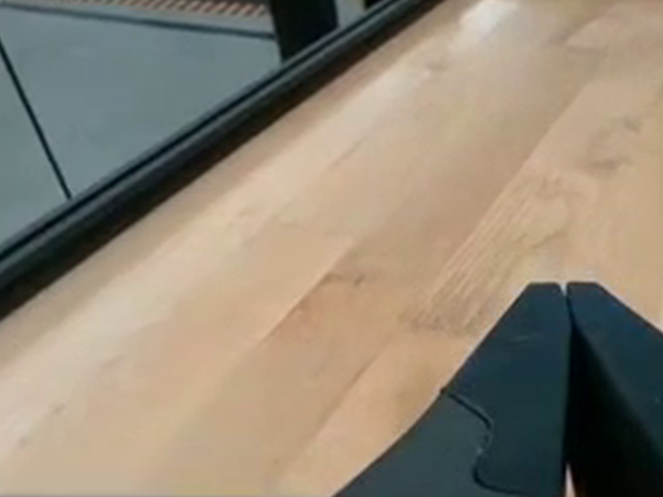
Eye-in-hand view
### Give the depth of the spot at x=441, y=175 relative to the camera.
44.5 cm.

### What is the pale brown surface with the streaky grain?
It is a wooden surface made of light-coloured boards.

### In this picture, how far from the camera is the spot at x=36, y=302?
40.2 cm.

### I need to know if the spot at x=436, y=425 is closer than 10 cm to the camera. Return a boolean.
True

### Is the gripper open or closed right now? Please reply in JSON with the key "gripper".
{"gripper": "closed"}

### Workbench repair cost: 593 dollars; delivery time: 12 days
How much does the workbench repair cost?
593 dollars

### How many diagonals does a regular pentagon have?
A regular pentagon has five diagonals.

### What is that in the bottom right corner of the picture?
The gripper's dark fingers

